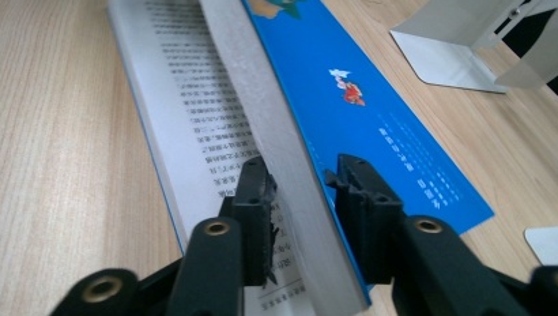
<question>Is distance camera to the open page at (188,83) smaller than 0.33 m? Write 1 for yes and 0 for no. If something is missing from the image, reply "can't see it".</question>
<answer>1</answer>
